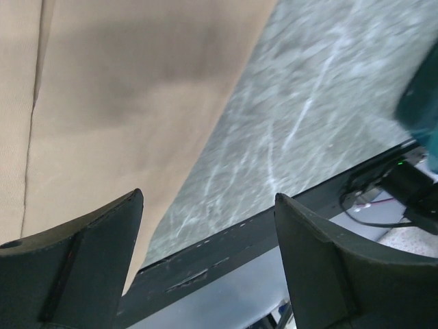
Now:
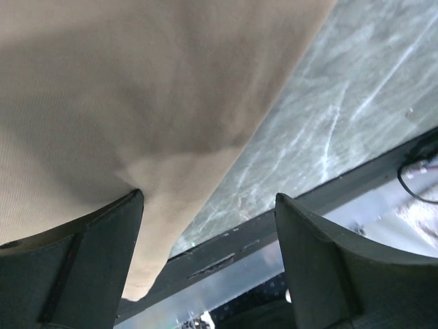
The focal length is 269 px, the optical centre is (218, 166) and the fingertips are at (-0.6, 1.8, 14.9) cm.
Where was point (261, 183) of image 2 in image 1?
[223, 194]
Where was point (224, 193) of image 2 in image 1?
[195, 199]
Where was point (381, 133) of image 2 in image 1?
[313, 163]
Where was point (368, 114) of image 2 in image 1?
[295, 145]
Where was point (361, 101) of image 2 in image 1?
[286, 134]
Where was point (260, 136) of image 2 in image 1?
[217, 152]
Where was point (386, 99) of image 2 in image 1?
[306, 135]
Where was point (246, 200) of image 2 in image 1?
[213, 210]
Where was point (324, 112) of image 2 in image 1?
[260, 139]
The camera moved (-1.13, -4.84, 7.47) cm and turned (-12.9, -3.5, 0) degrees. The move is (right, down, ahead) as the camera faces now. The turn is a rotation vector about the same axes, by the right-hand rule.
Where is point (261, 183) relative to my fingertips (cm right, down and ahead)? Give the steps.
Match in image 1: (223, 194)
Lens distortion: small
Corrected for the turn = (223, 194) rotated by (12.9, 3.5, 0) degrees = (240, 133)
Disparity in y = 133 − 183 = -50 px
Pixels from centre = 133 − 166 = -33 px
Depth = (focal length × move down − pixels from centre × move ahead) ÷ disparity = (269 × (-4.84) − (-33) × 7.47) ÷ (-50) = (-1301.96 − (-246.51)) ÷ (-50) = -1055.45 ÷ (-50) = 21.1 cm
Right of the camera = (x − centre x) × depth ÷ focal length = (261 − 218) × 21.1 ÷ 269 = 3.4 cm
Down from the camera = (y − centre y) × depth ÷ focal length = (183 − 166) × 21.1 ÷ 269 = 1.3 cm
From the fingertips = (right, down, depth) − fingertips = (3.4, 1.3, 21.1) − (-0.6, 1.8, 14.9) = (4.0, -0.5, 6.2) cm
If I closed now, would that point be between the fingertips? no
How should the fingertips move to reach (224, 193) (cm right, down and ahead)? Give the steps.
Match in image 1: (195, 199)
Lens distortion: small
Corrected for the turn = (195, 199) rotated by (12.9, 3.5, 0) degrees = (212, 138)
Disparity in y = 138 − 193 = -55 px
Pixels from centre = 138 − 166 = -28 px
Depth = (focal length × move down − pixels from centre × move ahead) ÷ disparity = (269 × (-4.84) − (-28) × 7.47) ÷ (-55) = (-1301.96 − (-209.16)) ÷ (-55) = -1092.8 ÷ (-55) = 19.9 cm
Right of the camera = (x − centre x) × depth ÷ focal length = (224 − 218) × 19.9 ÷ 269 = 0.4 cm
Down from the camera = (y − centre y) × depth ÷ focal length = (193 − 166) × 19.9 ÷ 269 = 2.0 cm
From the fingertips = (right, down, depth) − fingertips = (0.4, 2.0, 19.9) − (-0.6, 1.8, 14.9) = (1.0, 0.2, 5.0) cm
If I closed now, would that point be between the fingertips? no
